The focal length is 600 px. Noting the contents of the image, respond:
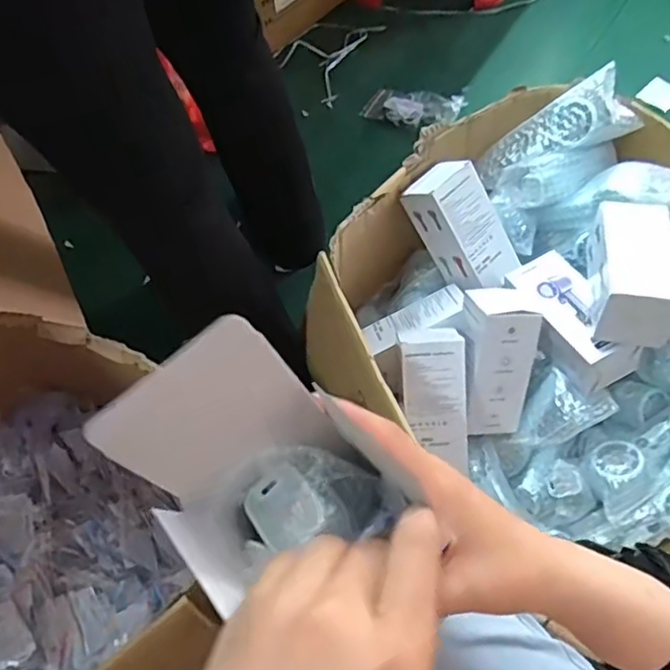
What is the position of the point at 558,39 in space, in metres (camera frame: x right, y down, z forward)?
(0.512, -0.676, 1.373)

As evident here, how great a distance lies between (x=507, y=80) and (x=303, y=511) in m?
1.378

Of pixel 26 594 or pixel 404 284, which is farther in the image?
pixel 404 284

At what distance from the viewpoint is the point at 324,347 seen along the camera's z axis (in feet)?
2.375

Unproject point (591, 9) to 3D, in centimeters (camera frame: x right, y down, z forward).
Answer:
(57.9, -73.4, 135.2)

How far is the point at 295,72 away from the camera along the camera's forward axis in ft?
4.187

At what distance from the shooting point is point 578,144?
0.754m

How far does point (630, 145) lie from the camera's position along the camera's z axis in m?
0.803

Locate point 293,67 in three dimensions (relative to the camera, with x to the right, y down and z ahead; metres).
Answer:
(-0.089, -0.572, 1.281)

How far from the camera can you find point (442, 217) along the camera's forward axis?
28.83 inches

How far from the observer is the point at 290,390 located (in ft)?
0.818

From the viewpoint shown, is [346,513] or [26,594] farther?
[26,594]

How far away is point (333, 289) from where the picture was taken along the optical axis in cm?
65.4

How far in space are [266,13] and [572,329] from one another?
0.963 meters

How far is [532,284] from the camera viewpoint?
0.742 m

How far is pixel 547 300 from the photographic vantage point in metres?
0.721

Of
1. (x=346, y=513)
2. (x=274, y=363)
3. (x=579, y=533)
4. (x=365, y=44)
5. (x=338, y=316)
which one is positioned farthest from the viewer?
(x=365, y=44)

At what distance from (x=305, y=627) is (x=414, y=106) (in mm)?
1203

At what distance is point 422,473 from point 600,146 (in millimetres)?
660

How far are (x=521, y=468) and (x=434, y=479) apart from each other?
1.777ft

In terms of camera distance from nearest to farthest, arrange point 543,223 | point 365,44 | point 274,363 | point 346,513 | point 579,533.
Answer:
point 274,363 < point 346,513 < point 579,533 < point 543,223 < point 365,44

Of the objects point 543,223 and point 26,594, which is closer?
point 26,594

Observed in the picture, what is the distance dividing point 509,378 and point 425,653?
0.560 metres
